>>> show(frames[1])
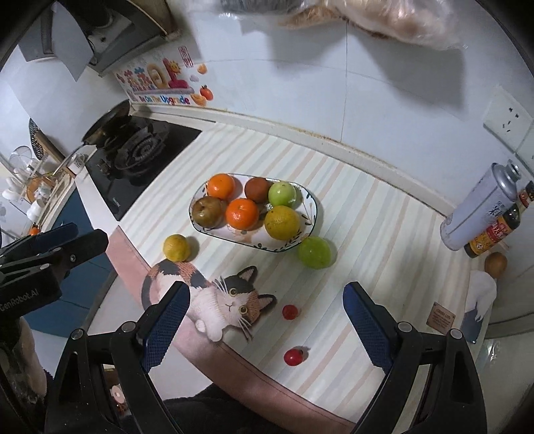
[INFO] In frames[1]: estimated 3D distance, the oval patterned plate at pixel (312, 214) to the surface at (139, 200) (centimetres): 48.6
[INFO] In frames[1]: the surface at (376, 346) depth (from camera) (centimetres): 6.9
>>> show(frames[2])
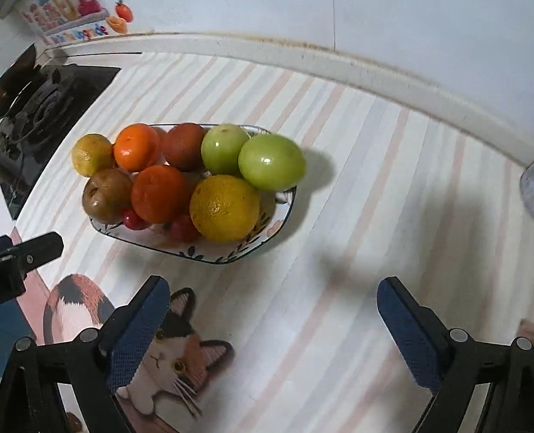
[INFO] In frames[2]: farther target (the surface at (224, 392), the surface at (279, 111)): surface at (279, 111)
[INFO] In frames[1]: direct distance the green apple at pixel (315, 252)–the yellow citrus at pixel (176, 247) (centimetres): 25.9
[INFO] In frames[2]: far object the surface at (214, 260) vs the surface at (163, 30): surface at (163, 30)
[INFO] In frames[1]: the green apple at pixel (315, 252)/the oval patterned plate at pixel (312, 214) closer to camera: green apple
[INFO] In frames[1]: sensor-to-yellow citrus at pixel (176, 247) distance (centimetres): 37.6
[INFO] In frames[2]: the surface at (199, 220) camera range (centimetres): 22.4
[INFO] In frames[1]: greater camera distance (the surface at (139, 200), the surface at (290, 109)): surface at (139, 200)
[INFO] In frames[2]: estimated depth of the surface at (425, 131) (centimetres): 27.9
